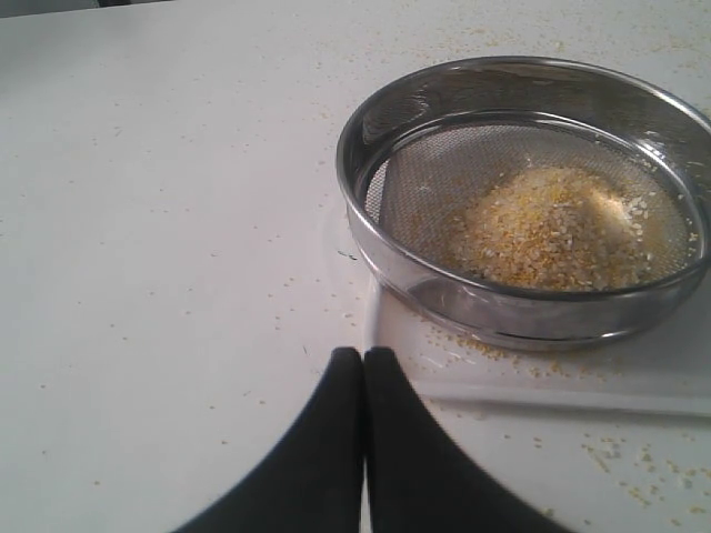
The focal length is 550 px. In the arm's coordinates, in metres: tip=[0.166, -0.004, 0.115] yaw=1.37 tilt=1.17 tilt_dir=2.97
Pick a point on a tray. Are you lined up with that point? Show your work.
Tray: pixel (533, 372)
Spot straight below the gripper: below the picture
Gap right in the picture ≈ 0.075 m
Gap up in the picture ≈ 0.081 m
Picture right, in the arm's axes = (cos(yaw), sin(yaw)) = (cos(1.37), sin(1.37)) = (0.199, 0.980)
Picture up, in the arm's axes = (-sin(yaw), cos(yaw)) = (-0.980, 0.199)
Move = gap right × picture right + gap up × picture up = 0.075 × (0.199, 0.980) + 0.081 × (-0.980, 0.199) = (-0.064, 0.090) m
New position = tip + move = (0.166, -0.004) + (-0.064, 0.090) = (0.102, 0.086) m
Length of the move = √((-0.064)² + 0.090²) = 0.110 m
Lined up (within 0.02 m)? 0.110 ≥ 0.02, so no
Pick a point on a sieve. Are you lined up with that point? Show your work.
Sieve: pixel (378, 238)
Spot straight below the gripper: below the picture
Gap right in the picture ≈ 0.005 m
Gap up in the picture ≈ 0.126 m
Picture right, in the arm's axes = (cos(yaw), sin(yaw)) = (cos(1.37), sin(1.37)) = (0.199, 0.980)
Picture up, in the arm's axes = (-sin(yaw), cos(yaw)) = (-0.980, 0.199)
Move = gap right × picture right + gap up × picture up = 0.005 × (0.199, 0.980) + 0.126 × (-0.980, 0.199) = (-0.122, 0.030) m
New position = tip + move = (0.166, -0.004) + (-0.122, 0.030) = (0.044, 0.026) m
Length of the move = √((-0.122)² + 0.030²) = 0.126 m
Lined up (within 0.02 m)? 0.126 ≥ 0.02, so no
